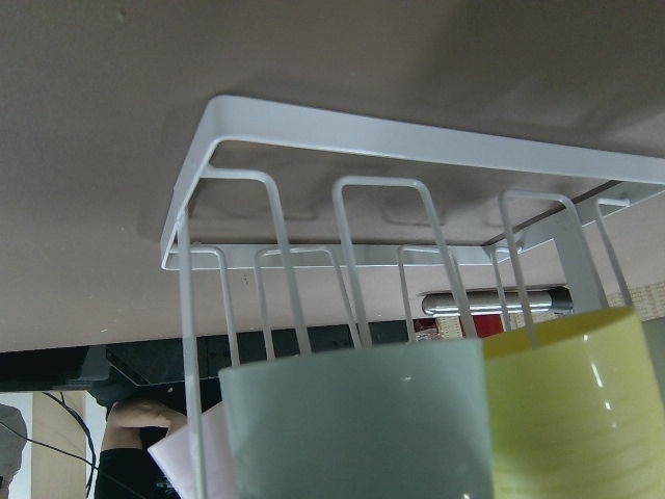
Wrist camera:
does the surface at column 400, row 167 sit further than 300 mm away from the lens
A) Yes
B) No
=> B
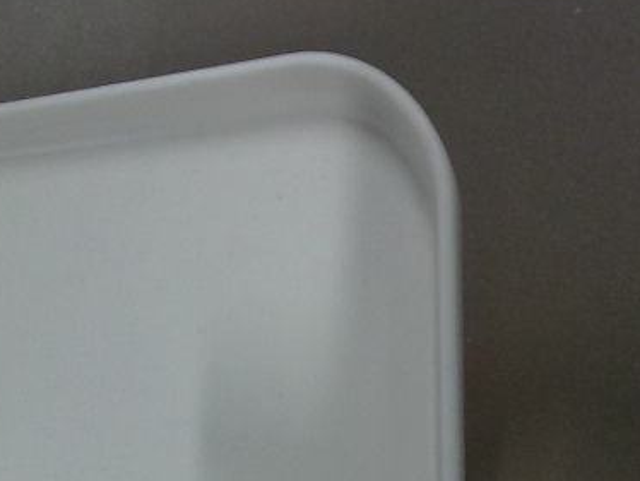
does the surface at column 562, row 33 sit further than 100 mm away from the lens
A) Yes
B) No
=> A
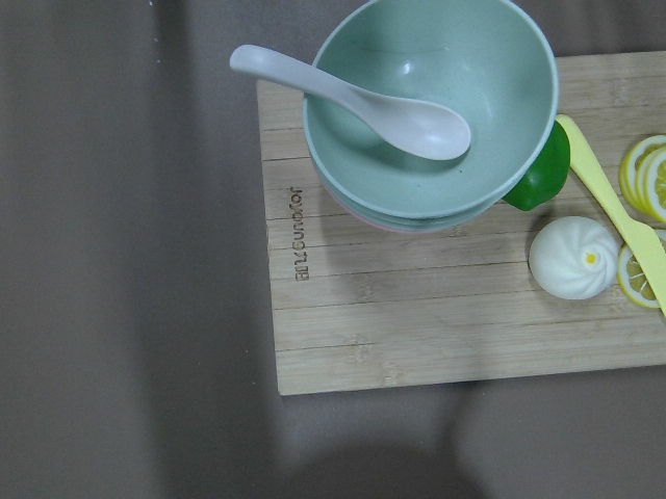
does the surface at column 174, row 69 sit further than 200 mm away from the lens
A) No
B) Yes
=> B
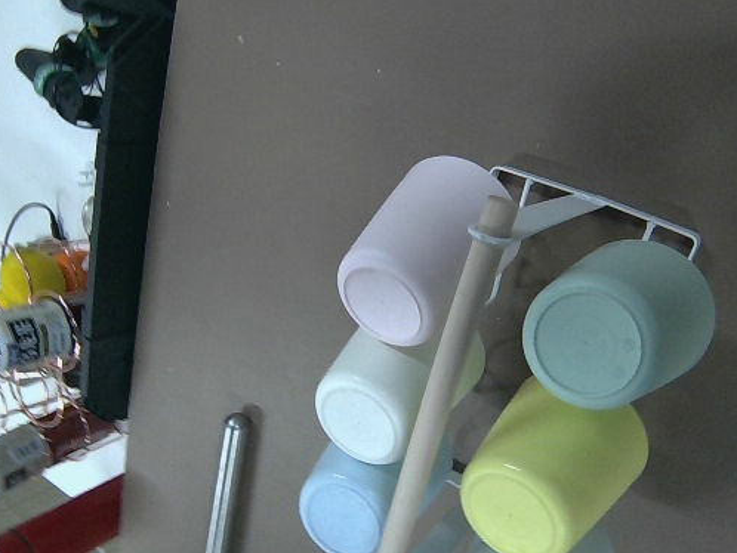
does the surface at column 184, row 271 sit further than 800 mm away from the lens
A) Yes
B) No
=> B
